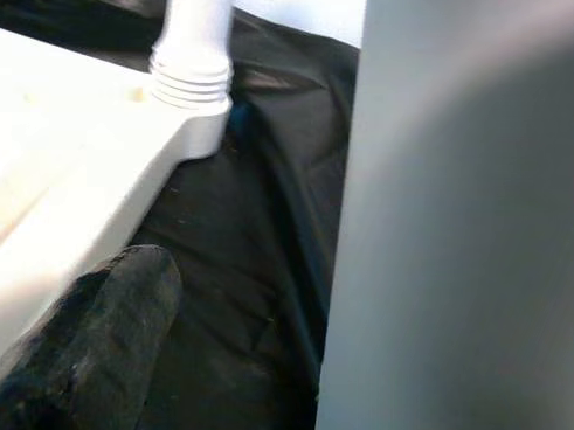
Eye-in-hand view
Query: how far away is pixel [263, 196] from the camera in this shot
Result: 30.8 centimeters
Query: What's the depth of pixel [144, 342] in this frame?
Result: 7.8 centimeters
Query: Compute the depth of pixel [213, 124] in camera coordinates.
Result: 30.7 centimeters
